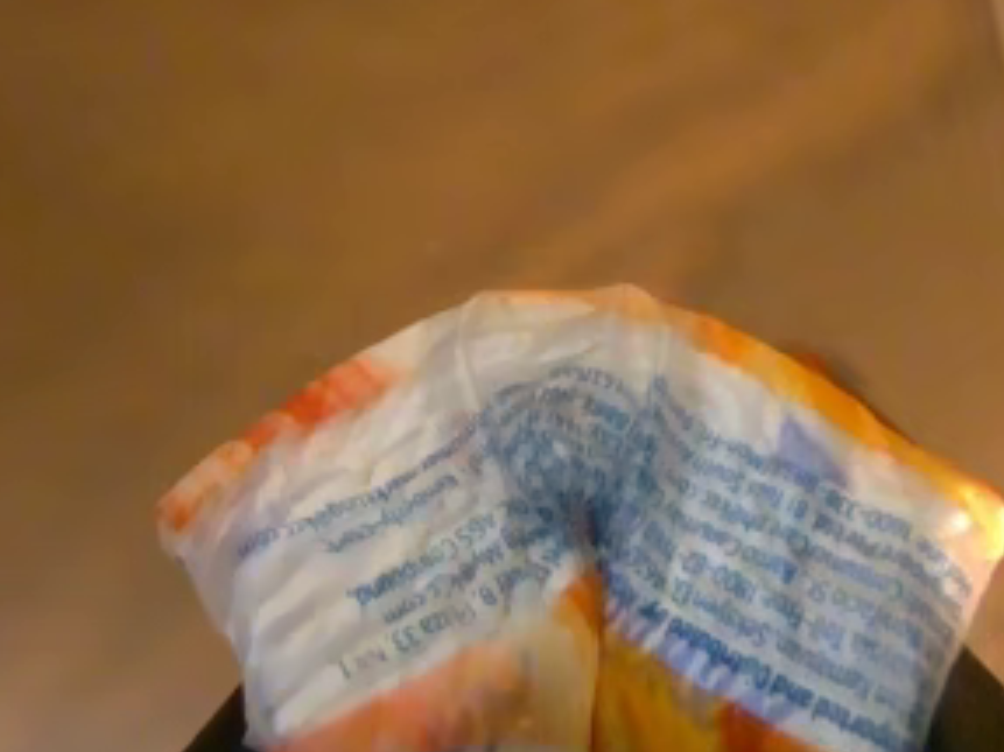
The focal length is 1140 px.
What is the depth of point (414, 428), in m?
0.073
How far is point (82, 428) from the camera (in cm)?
20.8
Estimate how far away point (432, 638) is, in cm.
6.7
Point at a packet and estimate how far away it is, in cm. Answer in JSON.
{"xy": [589, 571], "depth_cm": 7.1}
